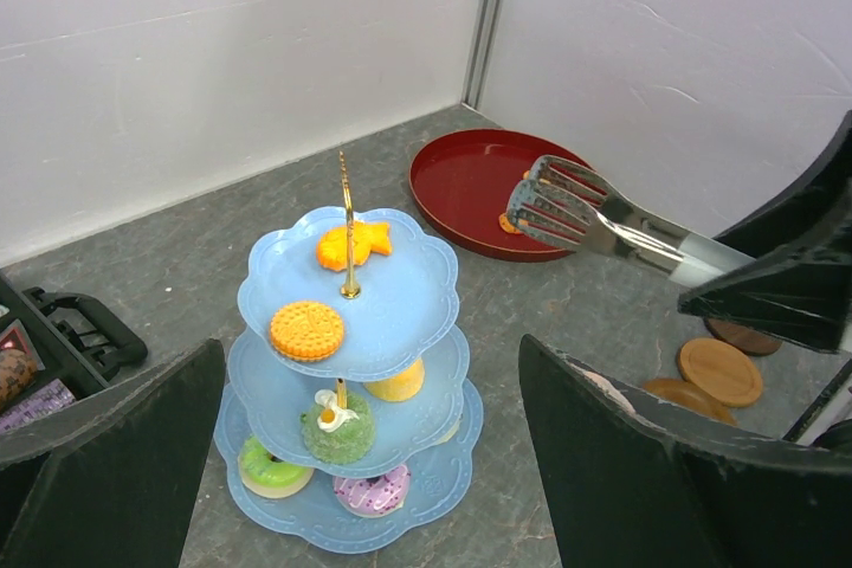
Operator: In this image, is the orange biscuit located at (x=307, y=324) narrower than 3.6 centimetres?
Robot: no
Operator: Estimate the distance that separates the green cake located at (x=341, y=446) and the orange biscuit located at (x=307, y=324). Answer in centimeters. Roughly is fine. Write numbers in words.
Robot: ten centimetres
Operator: The green cake and the red tray: which of them is farther from the lens?
Robot: the red tray
